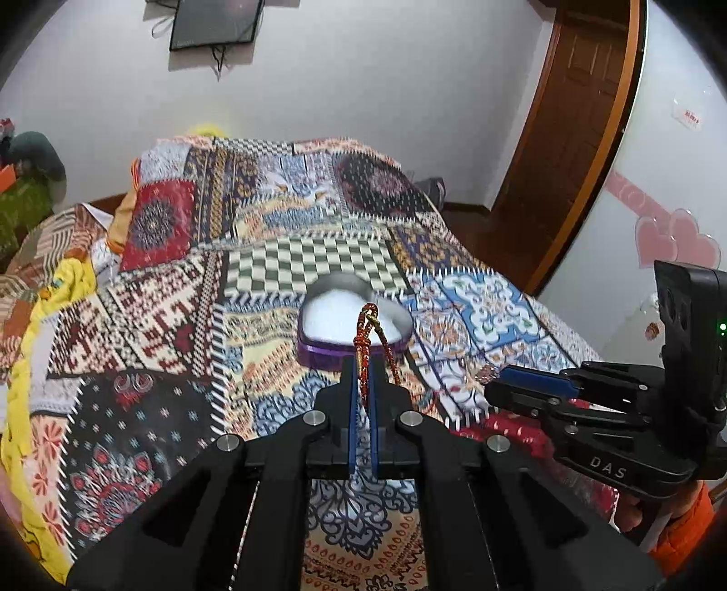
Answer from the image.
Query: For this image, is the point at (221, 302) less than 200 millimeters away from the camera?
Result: No
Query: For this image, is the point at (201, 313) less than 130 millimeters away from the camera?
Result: No
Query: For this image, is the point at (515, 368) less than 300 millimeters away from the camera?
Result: Yes
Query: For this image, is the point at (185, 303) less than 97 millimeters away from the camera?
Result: No
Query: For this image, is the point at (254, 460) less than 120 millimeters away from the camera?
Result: Yes
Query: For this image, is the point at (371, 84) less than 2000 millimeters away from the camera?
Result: Yes
